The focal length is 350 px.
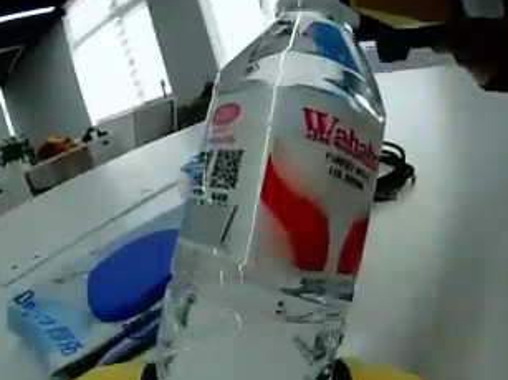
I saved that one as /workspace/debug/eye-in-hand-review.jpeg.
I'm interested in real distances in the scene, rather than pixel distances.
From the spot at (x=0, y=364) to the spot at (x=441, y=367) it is twenty-seven centimetres.
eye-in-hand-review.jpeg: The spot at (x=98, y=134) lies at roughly three hundred twenty-seven centimetres from the camera.
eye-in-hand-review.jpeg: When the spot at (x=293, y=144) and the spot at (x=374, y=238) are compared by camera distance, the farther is the spot at (x=374, y=238).
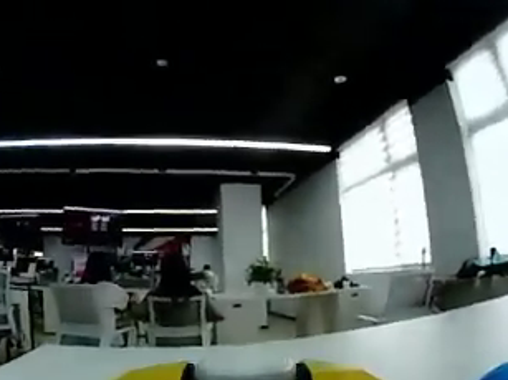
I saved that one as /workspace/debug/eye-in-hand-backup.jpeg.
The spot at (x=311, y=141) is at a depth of four hundred ninety-six centimetres.
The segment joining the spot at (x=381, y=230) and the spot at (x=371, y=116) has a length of one hundred forty-five centimetres.
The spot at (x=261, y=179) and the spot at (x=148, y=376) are five hundred sixty-nine centimetres apart.
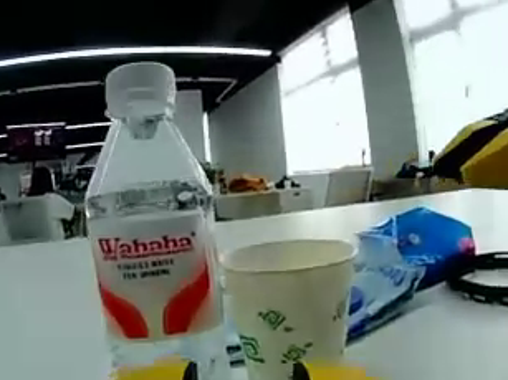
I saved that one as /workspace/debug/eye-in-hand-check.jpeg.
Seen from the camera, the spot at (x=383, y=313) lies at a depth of twenty-six centimetres.
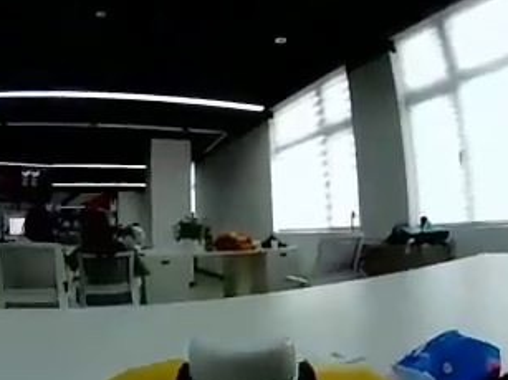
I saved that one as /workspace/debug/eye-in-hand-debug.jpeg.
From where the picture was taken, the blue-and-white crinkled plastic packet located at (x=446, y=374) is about thirty centimetres away.
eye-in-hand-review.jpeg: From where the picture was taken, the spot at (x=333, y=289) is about eight centimetres away.
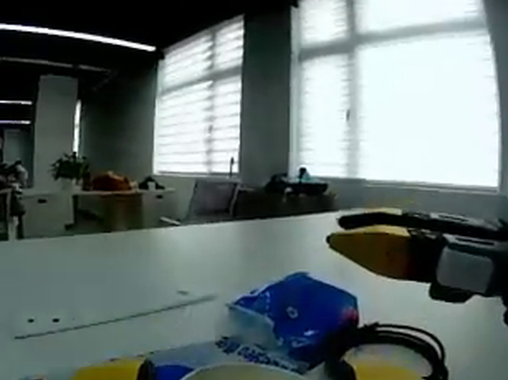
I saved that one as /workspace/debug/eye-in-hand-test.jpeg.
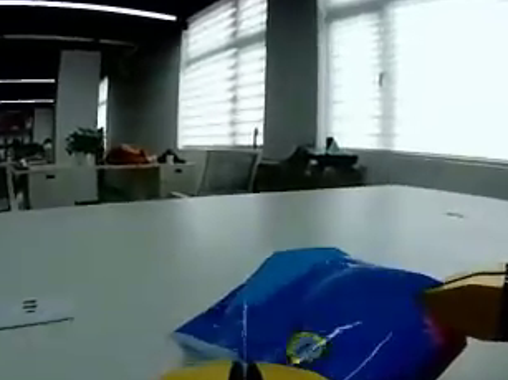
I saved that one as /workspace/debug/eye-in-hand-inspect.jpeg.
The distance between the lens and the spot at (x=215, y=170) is two hundred forty centimetres.
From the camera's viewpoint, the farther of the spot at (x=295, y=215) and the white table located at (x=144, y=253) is the spot at (x=295, y=215).
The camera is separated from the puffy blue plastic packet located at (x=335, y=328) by fourteen centimetres.
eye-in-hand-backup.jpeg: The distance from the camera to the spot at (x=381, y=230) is three hundred ninety-seven centimetres.
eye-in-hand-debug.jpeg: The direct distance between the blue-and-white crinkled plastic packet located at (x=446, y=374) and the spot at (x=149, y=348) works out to forty-eight centimetres.
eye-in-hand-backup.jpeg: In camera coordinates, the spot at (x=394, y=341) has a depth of eighty-two centimetres.
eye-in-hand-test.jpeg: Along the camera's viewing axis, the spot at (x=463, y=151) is two hundred six centimetres out.
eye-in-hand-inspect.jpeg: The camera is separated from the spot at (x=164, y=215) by seventy-two centimetres.
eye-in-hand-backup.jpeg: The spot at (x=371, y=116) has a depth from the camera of four hundred twenty-four centimetres.
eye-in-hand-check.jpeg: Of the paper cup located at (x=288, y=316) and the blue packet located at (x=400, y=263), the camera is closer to the paper cup.
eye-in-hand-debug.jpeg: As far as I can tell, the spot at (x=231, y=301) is one hundred centimetres from the camera.
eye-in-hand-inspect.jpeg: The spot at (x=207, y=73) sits four hundred twenty-one centimetres from the camera.
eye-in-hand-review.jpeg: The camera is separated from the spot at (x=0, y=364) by eighteen centimetres.
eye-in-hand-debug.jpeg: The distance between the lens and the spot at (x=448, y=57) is two hundred forty-nine centimetres.
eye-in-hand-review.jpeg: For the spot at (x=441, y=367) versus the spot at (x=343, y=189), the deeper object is the spot at (x=441, y=367).
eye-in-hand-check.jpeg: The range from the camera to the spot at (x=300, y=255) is twenty-one centimetres.
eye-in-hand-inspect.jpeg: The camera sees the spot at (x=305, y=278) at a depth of seventeen centimetres.
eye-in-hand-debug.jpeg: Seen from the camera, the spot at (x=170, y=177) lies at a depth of five hundred twenty-one centimetres.
